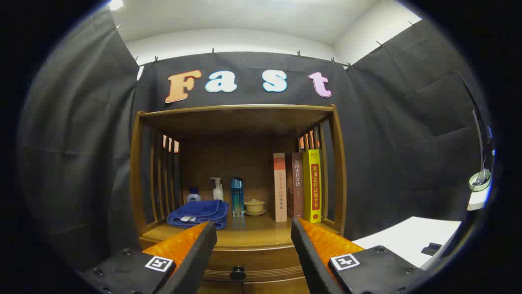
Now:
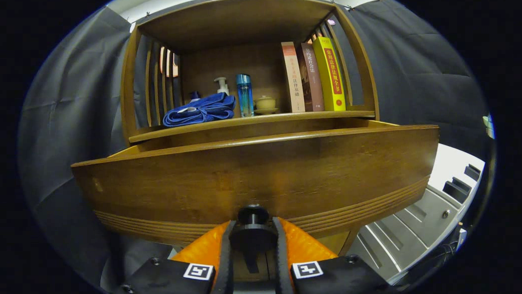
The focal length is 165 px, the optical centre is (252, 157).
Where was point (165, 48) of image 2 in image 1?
[167, 136]
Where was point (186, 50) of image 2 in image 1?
[186, 138]
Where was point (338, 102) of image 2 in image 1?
[315, 216]
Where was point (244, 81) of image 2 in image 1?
[237, 185]
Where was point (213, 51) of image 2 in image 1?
[212, 145]
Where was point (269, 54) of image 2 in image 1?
[262, 153]
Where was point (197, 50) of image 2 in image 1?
[197, 141]
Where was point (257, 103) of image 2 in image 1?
[247, 207]
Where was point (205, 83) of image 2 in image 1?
[203, 177]
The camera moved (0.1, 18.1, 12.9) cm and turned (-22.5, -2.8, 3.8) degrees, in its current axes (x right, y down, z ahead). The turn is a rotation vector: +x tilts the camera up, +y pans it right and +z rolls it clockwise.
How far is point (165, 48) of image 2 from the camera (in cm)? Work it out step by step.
In image 1: (167, 136)
Lens distortion: too large to triangulate
Depth ≈ 41.0 cm
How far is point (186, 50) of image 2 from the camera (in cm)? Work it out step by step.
In image 1: (186, 138)
Lens distortion: too large to triangulate
Depth ≈ 50.5 cm
